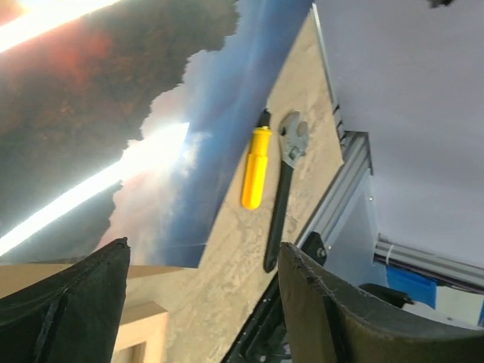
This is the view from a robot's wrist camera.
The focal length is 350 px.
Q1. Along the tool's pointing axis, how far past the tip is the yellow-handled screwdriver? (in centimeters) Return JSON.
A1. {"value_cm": 17.7}

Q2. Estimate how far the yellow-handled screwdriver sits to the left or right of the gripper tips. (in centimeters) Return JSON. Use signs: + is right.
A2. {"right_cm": 4.3}

